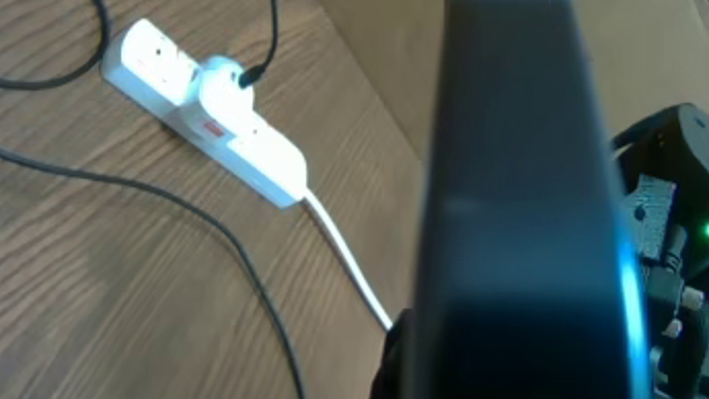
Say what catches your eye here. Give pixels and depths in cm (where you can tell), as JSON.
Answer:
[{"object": "socket", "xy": [214, 110], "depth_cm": 54.2}, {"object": "phone", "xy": [525, 223]}]

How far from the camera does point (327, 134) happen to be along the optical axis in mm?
768

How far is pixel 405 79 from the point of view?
2.943 feet

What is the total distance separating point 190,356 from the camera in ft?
1.621

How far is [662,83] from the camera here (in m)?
0.809

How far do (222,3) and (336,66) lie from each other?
0.188 meters

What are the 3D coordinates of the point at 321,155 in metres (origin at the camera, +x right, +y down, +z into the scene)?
(-0.033, -0.048, 0.742)

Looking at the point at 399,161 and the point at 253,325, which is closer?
the point at 253,325

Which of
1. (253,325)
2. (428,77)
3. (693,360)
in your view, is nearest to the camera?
(693,360)

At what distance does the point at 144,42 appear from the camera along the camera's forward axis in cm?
54.4

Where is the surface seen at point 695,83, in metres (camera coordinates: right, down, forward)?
(0.434, -0.148, 0.797)

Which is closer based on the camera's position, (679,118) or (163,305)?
(679,118)

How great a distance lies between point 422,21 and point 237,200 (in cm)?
38.7

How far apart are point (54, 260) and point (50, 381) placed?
0.245ft

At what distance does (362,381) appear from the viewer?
0.649 meters

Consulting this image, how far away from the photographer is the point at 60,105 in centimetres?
48.8

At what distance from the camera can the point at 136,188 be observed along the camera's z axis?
1.687 feet

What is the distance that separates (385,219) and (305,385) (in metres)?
0.277
